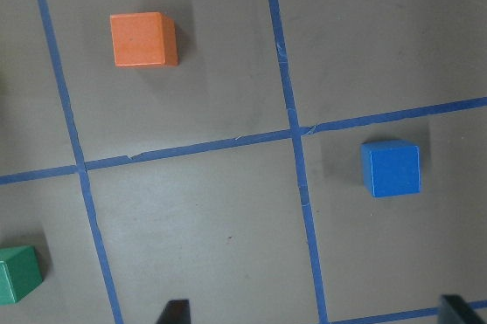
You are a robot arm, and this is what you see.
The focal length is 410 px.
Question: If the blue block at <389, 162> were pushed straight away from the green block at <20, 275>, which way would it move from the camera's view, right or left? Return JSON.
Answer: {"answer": "right"}

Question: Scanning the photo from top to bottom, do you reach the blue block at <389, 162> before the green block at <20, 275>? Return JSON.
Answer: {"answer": "yes"}

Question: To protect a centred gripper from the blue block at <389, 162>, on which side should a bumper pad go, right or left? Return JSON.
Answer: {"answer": "right"}

